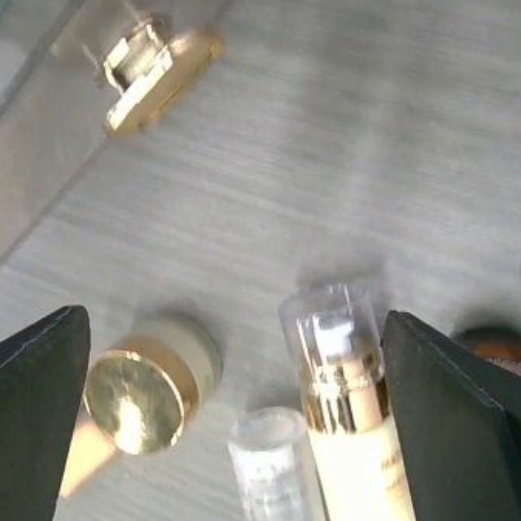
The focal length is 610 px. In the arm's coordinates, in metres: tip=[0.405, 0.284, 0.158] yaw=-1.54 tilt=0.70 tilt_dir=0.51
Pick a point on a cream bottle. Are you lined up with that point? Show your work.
Cream bottle: pixel (330, 325)
Where the gripper would land if lowered vertically: (350, 210)
Gap right in the image ≈ 0.000 m
Gap up in the image ≈ -0.046 m
Image right, in the arm's axes = (cos(yaw), sin(yaw)) = (cos(-1.54), sin(-1.54)) = (0.031, -1.000)
Image up, in the arm's axes = (-sin(yaw), cos(yaw)) = (1.000, 0.031)
Move = gap right × image right + gap up × image up = 0.000 × (0.031, -1.000) + (-0.046) × (1.000, 0.031) = (-0.046, -0.001) m
New position = tip + move = (0.405, 0.284) + (-0.046, -0.001) = (0.359, 0.283) m
Distance to move = √((-0.046)² + (-0.001)²) = 0.046 m
Lined up (within 0.02 m)? 0.046 ≥ 0.02, so no
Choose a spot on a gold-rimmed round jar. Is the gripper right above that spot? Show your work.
Gold-rimmed round jar: pixel (147, 384)
Where the gripper would land if lowered vertically: (350, 210)
Gap right in the image ≈ -0.082 m
Gap up in the image ≈ -0.081 m
Image right, in the arm's axes = (cos(yaw), sin(yaw)) = (cos(-1.54), sin(-1.54)) = (0.031, -1.000)
Image up, in the arm's axes = (-sin(yaw), cos(yaw)) = (1.000, 0.031)
Move = gap right × image right + gap up × image up = -0.082 × (0.031, -1.000) + (-0.081) × (1.000, 0.031) = (-0.084, 0.079) m
New position = tip + move = (0.405, 0.284) + (-0.084, 0.079) = (0.321, 0.363) m
Distance to move = √((-0.084)² + 0.079²) = 0.115 m
Lined up (within 0.02 m)? 0.115 ≥ 0.02, so no
